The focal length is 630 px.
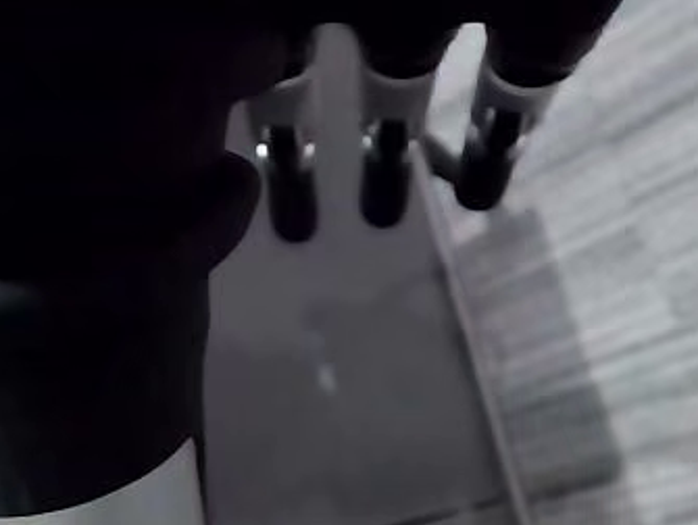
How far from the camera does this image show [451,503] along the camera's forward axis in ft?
1.216

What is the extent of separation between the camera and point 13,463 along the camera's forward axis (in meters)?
0.061

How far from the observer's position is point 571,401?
62.1 cm

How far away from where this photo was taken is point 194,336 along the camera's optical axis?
70 mm

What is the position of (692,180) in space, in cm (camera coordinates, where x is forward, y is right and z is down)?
(57.4, 32.5, -7.9)

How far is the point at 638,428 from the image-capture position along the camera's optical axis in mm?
571

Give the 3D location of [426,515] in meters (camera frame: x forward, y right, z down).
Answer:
(0.347, 0.044, 0.145)

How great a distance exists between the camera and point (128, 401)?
0.064m

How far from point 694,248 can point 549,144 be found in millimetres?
200

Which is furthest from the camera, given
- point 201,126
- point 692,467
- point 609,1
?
point 692,467

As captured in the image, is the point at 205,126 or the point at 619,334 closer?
the point at 205,126

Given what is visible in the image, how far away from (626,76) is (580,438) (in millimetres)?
374

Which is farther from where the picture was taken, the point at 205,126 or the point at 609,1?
the point at 609,1

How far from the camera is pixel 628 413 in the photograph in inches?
22.89

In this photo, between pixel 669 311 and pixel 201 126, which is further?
pixel 669 311

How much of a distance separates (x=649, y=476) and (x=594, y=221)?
25.9 cm

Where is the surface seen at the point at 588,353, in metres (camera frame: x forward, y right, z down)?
(0.619, 0.246, 0.092)

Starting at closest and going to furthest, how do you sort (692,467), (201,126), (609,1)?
1. (201,126)
2. (609,1)
3. (692,467)

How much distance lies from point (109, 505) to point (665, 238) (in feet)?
2.020

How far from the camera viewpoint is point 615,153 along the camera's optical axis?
63.4 centimetres

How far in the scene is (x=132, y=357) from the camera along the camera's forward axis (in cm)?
6.3

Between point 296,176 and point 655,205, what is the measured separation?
553mm

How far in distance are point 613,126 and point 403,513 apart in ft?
1.579
